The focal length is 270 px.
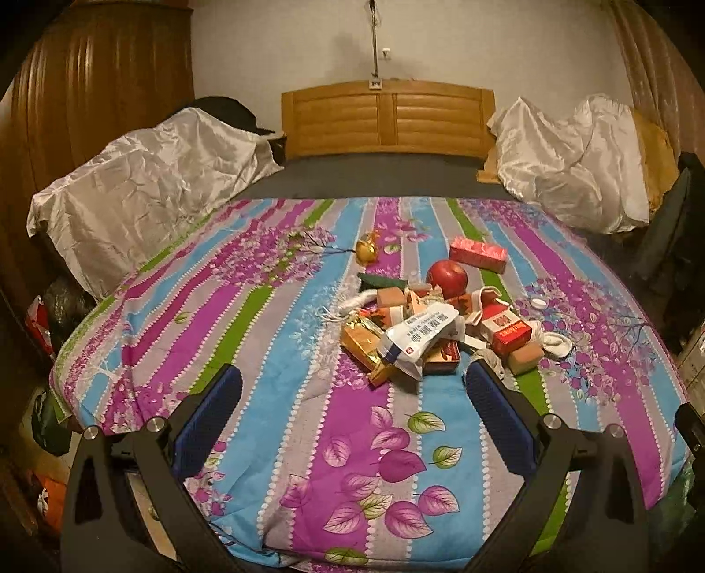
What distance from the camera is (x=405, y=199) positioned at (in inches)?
37.49

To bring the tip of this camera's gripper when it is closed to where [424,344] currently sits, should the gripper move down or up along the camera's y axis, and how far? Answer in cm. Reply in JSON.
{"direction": "down", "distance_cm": 2.8}

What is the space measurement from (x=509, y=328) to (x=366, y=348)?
0.204m

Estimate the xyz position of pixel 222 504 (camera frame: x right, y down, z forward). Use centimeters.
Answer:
(-14.4, 23.2, 19.7)

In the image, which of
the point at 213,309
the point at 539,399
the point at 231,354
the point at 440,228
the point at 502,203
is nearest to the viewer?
the point at 539,399

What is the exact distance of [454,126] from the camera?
4.950 feet

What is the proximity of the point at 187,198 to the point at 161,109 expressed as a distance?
1053 millimetres

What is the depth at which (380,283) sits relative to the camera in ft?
1.609

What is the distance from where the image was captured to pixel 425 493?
21.3 centimetres

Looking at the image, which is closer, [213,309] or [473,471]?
[473,471]

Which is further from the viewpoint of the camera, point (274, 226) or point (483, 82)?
point (483, 82)

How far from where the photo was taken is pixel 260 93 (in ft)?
5.176

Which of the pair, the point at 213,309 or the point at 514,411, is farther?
the point at 213,309

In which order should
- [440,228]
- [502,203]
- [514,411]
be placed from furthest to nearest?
[502,203]
[440,228]
[514,411]

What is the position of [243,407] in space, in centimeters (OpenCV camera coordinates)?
(-14.9, 15.4, 31.5)

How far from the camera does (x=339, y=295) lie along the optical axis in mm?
502

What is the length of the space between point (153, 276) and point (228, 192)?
86.2cm

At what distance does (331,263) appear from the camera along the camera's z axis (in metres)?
0.609

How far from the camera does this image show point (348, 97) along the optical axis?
1.525 meters

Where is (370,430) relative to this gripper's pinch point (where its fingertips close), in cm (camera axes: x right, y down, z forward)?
(1.9, 12.7, 15.5)

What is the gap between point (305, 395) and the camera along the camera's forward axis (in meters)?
0.330

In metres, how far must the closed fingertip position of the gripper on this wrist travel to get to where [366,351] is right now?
0.220

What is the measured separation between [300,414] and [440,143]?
185.8 cm

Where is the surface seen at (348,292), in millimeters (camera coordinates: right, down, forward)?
(-12, 3, 509)

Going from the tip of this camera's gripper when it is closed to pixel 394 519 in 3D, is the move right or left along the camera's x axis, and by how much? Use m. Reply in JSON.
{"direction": "right", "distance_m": 0.038}

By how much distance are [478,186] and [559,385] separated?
1047 mm

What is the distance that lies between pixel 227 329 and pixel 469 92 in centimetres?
198.1
